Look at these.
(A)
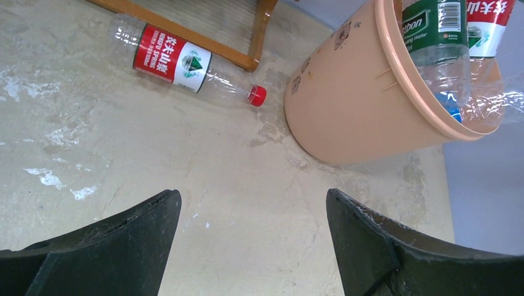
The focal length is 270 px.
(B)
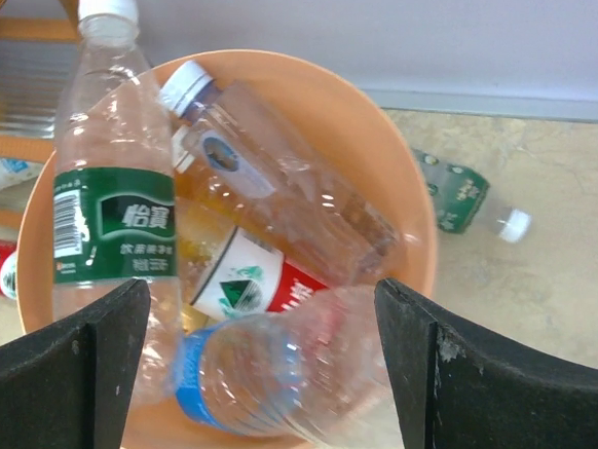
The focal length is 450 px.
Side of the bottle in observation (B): left.
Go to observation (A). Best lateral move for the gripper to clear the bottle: right.
